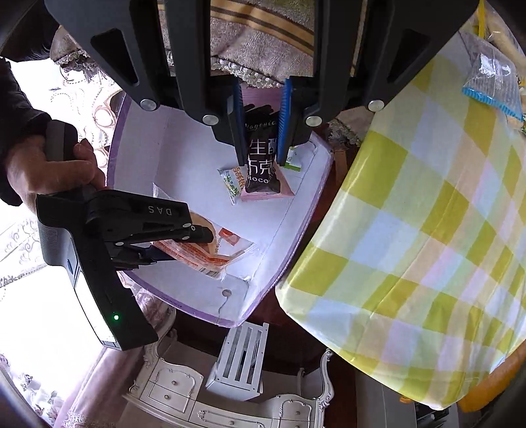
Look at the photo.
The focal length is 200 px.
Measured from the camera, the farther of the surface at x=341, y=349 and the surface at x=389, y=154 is the surface at x=341, y=349.
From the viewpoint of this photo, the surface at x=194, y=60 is 2 inches away.
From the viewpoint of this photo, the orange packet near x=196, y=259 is 8 inches away.
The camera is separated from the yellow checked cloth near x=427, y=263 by 7 inches.
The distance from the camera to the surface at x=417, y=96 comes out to 4 inches.
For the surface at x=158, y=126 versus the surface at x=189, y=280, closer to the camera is the surface at x=158, y=126.
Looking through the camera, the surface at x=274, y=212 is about 13 inches away.
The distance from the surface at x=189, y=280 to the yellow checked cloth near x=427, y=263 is 15 inches.
